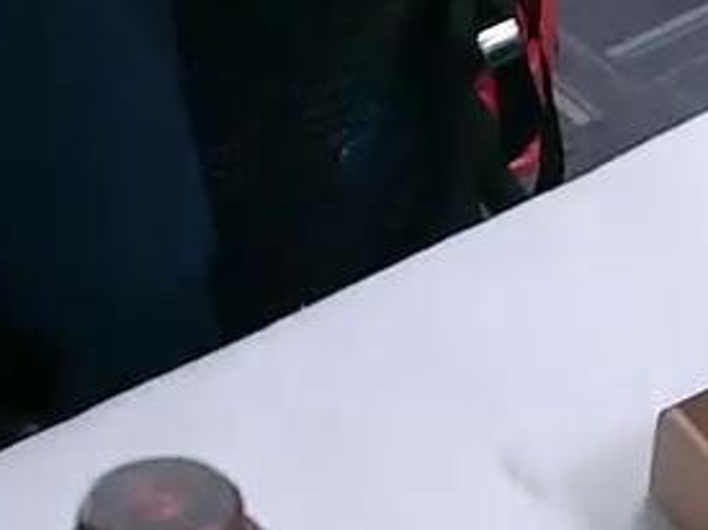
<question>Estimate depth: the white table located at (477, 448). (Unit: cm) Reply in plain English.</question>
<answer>From the lens, the white table located at (477, 448) is about 45.9 centimeters away.</answer>
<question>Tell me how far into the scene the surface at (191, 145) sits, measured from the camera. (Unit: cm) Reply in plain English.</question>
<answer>Relative to the camera, the surface at (191, 145) sits at a depth of 52.4 centimeters.</answer>
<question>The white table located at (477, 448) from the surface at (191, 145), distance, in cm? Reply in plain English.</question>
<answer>A string stretched from the white table located at (477, 448) to the surface at (191, 145) would measure 18.6 centimeters.</answer>
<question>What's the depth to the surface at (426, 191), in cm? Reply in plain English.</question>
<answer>The camera is separated from the surface at (426, 191) by 90.2 centimeters.</answer>
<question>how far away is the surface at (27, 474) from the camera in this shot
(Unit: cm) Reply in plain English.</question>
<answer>In camera coordinates, the surface at (27, 474) has a depth of 47.5 centimeters.</answer>
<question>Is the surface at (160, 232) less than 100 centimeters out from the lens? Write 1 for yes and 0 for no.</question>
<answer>1</answer>
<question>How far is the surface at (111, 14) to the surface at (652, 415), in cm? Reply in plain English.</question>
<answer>A string stretched from the surface at (111, 14) to the surface at (652, 415) would measure 26.2 centimeters.</answer>
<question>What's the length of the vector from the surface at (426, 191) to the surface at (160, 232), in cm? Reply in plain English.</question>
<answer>The actual distance between the surface at (426, 191) and the surface at (160, 232) is close to 41.2 centimeters.</answer>
